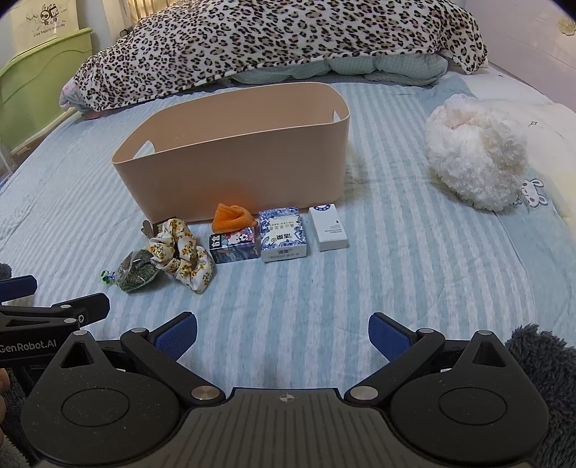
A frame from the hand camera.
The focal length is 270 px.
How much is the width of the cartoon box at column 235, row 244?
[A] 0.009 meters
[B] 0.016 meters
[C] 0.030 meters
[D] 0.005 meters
[C] 0.030 meters
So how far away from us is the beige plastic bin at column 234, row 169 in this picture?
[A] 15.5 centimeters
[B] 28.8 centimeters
[B] 28.8 centimeters
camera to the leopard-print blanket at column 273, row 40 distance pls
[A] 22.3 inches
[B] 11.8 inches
[A] 22.3 inches
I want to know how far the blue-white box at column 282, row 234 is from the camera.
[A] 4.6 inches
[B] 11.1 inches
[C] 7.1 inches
[B] 11.1 inches
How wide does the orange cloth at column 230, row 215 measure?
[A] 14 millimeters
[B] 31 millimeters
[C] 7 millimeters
[B] 31 millimeters
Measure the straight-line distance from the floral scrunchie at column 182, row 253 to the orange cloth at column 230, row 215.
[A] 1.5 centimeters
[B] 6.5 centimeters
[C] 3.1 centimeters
[B] 6.5 centimeters
